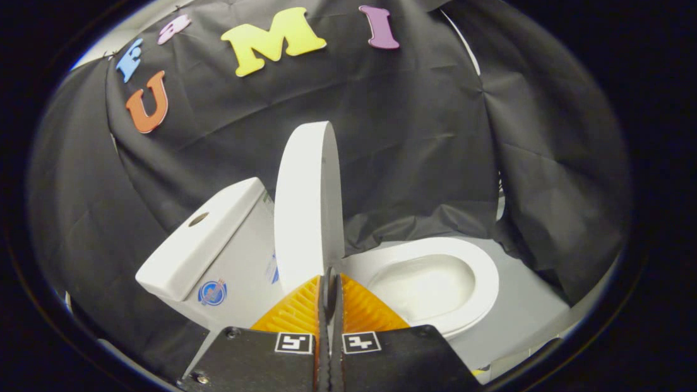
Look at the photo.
Is the tank at 209,245 less than 50 centimetres out from the lens? Write 1 for yes and 0 for no. 1
Less than 50 centimetres from the camera: is that where the blue round sticker at 213,293 is? Write 1 for yes and 0 for no. 1
Would the spot at pixel 244,252 be more than 70 centimetres from the camera in this shot? Write 1 for yes and 0 for no. 0
Compute the depth of the spot at pixel 293,120 in camera coordinates. Measure in centimeters. 79.8 centimetres
Estimate the distance between the camera and the spot at pixel 439,134. Measure in centimeters. 90.5 centimetres
Less than 40 centimetres from the camera: is that where the spot at pixel 244,271 is? Write 1 for yes and 0 for no. 1
